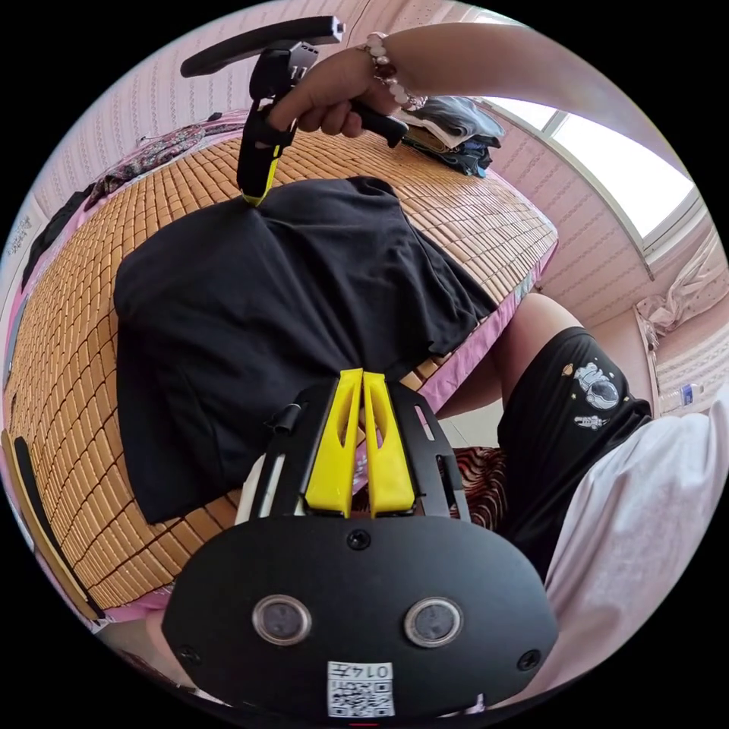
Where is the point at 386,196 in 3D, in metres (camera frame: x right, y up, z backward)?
(0.024, 0.235, -0.231)

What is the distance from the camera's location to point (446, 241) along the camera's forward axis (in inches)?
11.26

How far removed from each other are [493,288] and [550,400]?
183mm

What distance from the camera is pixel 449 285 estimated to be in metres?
0.233

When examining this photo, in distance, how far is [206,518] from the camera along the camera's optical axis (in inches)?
4.65

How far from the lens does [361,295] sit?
196 mm

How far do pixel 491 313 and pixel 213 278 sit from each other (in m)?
0.330

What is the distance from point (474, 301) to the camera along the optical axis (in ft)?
0.825

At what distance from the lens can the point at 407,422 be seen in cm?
8.8

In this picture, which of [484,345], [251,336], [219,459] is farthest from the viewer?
[484,345]

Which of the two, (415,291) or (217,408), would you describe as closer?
(217,408)

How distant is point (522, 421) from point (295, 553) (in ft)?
0.985

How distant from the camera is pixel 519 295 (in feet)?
1.063

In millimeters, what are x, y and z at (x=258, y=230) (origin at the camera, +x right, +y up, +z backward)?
(-108, 138, -167)

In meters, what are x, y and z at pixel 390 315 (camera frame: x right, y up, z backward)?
(0.021, 0.053, -0.197)

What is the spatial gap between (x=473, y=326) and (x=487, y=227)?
315 mm

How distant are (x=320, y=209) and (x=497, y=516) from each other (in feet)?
1.361

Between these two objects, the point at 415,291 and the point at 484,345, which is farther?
the point at 484,345

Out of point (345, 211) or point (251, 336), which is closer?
point (251, 336)

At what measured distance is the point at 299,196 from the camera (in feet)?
0.634

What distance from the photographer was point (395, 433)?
0.084 meters

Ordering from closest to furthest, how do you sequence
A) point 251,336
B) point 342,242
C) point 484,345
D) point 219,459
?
1. point 219,459
2. point 251,336
3. point 342,242
4. point 484,345
